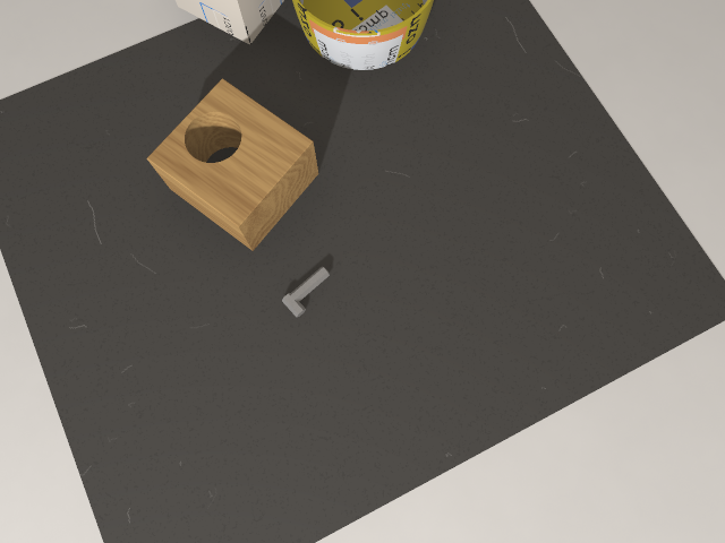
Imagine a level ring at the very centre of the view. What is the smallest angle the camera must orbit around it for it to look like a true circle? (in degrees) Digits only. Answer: 16
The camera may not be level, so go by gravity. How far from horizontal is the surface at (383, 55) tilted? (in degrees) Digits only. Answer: 82
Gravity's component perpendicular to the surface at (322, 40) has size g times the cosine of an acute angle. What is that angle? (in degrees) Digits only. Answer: 83
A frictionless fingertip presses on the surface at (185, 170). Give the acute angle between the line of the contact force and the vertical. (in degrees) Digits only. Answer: 0
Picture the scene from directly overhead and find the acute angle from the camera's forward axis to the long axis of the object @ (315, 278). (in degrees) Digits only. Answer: 48
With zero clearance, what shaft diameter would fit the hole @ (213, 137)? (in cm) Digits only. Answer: 3.9
